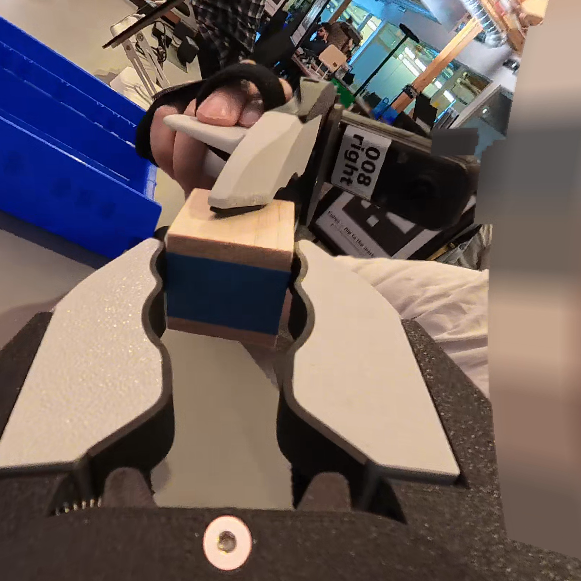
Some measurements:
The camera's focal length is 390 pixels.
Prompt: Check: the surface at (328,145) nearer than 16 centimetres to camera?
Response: No

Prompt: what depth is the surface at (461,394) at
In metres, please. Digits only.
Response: 0.082

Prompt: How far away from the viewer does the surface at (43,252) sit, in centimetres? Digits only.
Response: 36.1

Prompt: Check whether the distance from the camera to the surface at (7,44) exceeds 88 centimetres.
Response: No

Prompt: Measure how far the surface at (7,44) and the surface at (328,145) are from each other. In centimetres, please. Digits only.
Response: 45.3

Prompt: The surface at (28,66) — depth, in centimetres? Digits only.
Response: 42.2

